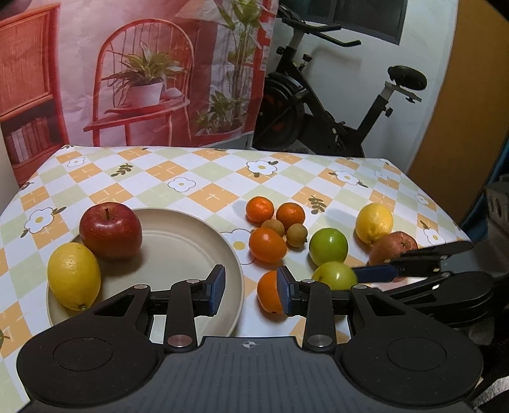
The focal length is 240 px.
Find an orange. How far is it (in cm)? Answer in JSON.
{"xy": [269, 291], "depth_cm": 20.6}
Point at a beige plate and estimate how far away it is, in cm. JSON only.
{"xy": [178, 251], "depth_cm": 25.3}
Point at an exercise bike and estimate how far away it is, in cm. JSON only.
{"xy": [318, 105], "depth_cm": 117.4}
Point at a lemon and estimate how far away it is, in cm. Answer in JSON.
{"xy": [74, 275], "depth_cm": 15.5}
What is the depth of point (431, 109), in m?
0.987
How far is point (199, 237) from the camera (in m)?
0.262
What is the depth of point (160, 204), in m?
0.318
